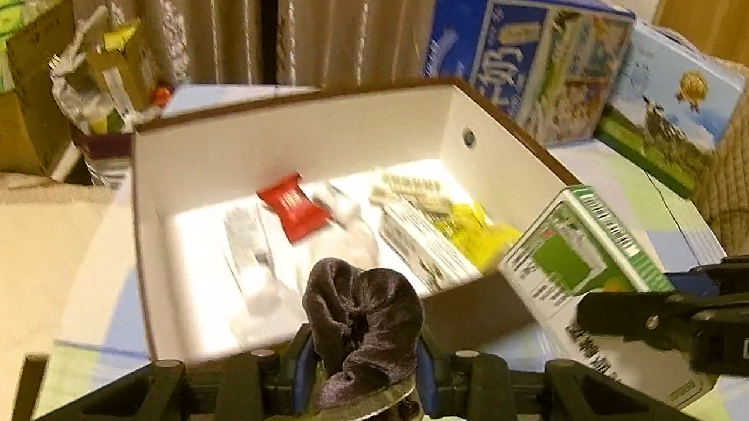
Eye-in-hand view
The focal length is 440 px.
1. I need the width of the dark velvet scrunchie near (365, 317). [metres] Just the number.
0.036
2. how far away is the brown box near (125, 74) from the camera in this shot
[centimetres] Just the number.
87.7
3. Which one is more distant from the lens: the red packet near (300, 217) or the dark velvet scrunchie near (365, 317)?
red packet
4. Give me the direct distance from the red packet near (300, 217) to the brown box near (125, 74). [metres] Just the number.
0.773
